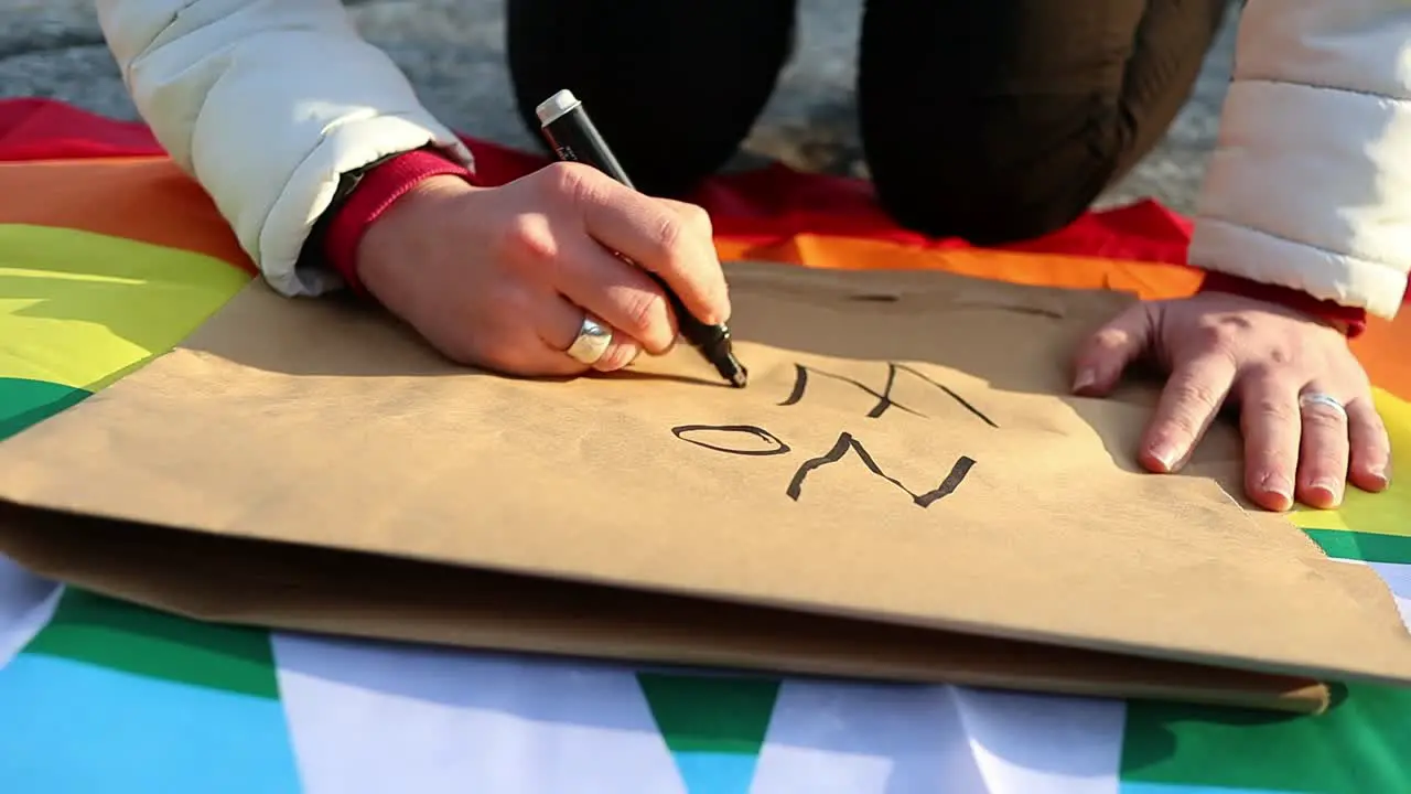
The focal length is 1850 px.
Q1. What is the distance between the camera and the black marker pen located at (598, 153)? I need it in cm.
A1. It's about 64.3 centimeters away.

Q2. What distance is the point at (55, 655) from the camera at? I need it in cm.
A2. Its depth is about 51.6 centimeters.

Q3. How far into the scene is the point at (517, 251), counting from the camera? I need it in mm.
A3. Around 619 millimeters.

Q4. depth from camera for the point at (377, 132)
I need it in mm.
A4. That's 670 millimeters.

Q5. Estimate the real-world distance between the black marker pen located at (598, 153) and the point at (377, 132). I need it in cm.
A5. Roughly 8.7 centimeters in a straight line.

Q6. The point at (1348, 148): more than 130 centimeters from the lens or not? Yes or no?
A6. no

